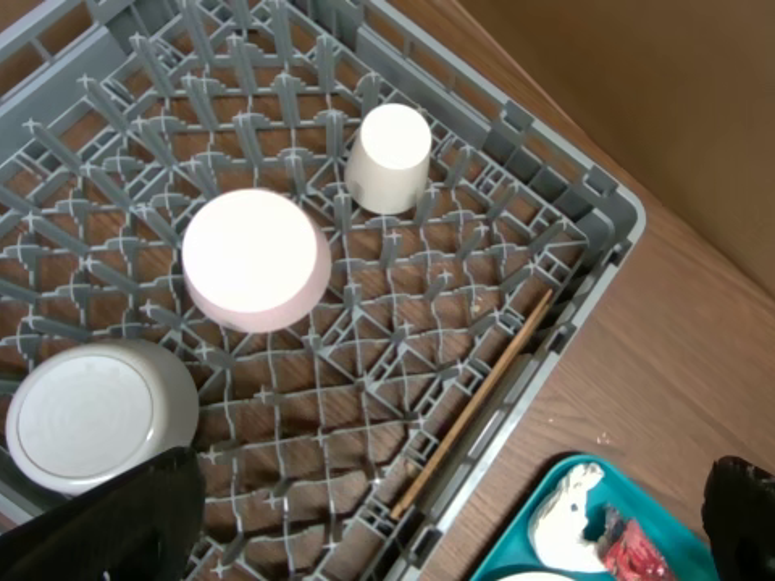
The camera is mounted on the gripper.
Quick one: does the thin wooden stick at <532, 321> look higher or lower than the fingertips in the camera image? Higher
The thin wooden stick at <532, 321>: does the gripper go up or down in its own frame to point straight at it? Down
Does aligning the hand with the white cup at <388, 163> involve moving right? Nope
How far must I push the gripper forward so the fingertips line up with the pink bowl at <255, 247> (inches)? 11.9 inches
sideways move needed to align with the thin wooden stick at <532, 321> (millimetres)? Right by 73 millimetres
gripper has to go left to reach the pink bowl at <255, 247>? Yep
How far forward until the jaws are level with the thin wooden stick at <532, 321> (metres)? 0.374 metres
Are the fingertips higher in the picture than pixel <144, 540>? Yep
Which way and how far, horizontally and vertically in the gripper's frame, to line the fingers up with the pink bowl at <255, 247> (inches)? Left by 6.0 inches; down by 2.9 inches
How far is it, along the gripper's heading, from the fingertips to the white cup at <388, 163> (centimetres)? 34.9 centimetres
